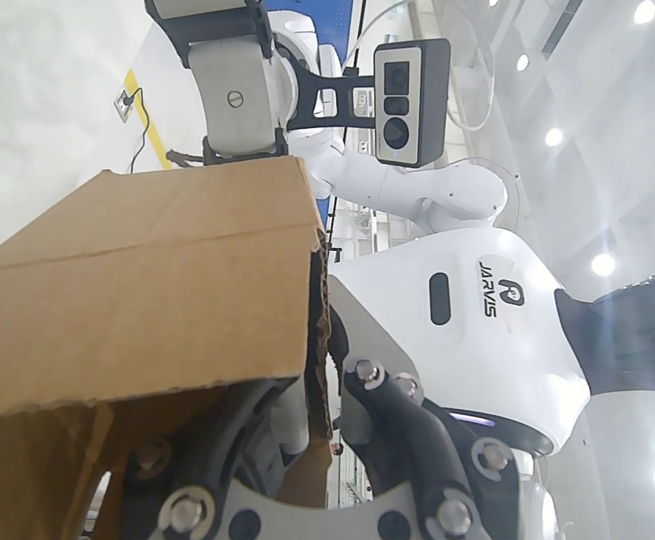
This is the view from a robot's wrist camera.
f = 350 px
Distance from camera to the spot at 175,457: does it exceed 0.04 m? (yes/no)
Yes.
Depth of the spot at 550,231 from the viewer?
It's about 4.01 m away.
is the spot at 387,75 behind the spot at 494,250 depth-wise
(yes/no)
No.
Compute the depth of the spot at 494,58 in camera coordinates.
That's 5.05 m.
